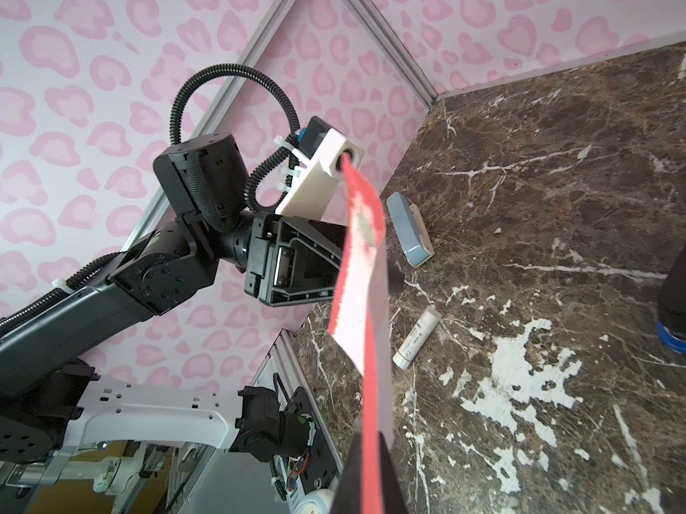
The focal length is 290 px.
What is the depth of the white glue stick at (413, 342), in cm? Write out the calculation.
Real size ≈ 9.6 cm
Edge pixels: (398, 365), (435, 309)
Apparent size = sqrt((435 - 398)^2 + (365 - 309)^2) = 67 px
Depth = focal length * real size / apparent size = 290 * 9.6 / 67 = 41.6 cm
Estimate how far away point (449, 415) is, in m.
0.37
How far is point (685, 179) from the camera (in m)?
0.30
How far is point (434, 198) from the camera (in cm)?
58.2
